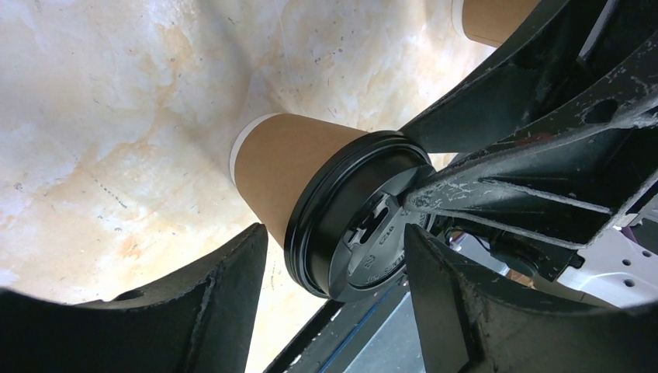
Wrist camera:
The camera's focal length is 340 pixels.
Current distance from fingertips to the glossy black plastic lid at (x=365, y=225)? 14 millimetres.
